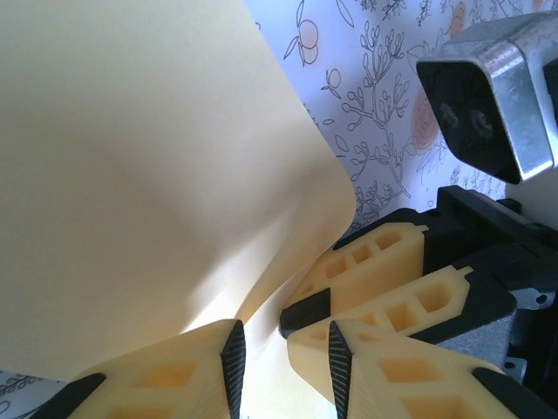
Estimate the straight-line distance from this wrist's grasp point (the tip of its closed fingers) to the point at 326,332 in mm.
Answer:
25

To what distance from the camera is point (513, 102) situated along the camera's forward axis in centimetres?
8.6

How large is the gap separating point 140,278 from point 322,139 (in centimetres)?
8.0

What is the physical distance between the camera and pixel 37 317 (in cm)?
7.5

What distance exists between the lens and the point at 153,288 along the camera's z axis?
0.094m

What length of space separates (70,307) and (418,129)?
7.01 inches

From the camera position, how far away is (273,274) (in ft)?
0.418

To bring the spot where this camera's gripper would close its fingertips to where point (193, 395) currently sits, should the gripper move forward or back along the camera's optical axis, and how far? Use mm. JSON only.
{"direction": "back", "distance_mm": 37}

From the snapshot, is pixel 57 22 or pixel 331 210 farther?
pixel 331 210

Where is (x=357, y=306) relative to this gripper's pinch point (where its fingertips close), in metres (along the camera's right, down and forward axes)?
(0.024, -0.001, 0.022)

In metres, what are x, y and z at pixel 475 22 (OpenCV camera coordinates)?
(0.120, -0.117, 0.209)

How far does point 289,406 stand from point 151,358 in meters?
0.112

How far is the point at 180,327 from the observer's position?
0.338 feet

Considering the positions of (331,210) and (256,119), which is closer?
(256,119)

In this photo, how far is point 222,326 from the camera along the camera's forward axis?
0.083 metres

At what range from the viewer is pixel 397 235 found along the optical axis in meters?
0.138

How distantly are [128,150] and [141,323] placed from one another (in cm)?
4.7

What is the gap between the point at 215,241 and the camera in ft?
0.343

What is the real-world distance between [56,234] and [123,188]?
0.017 m

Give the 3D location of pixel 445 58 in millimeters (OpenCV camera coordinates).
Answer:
(49, -46, 102)

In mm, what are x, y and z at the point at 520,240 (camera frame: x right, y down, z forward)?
(77, 10, 109)

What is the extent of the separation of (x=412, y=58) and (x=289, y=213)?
105mm

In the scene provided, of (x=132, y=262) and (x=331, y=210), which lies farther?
(x=331, y=210)

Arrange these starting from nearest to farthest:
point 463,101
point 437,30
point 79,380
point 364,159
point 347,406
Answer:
point 79,380 < point 347,406 < point 463,101 < point 364,159 < point 437,30

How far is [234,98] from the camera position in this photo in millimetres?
98

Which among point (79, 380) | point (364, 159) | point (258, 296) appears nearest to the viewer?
point (79, 380)

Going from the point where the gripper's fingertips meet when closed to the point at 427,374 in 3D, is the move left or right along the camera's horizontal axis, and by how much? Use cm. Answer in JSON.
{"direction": "right", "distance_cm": 2.8}
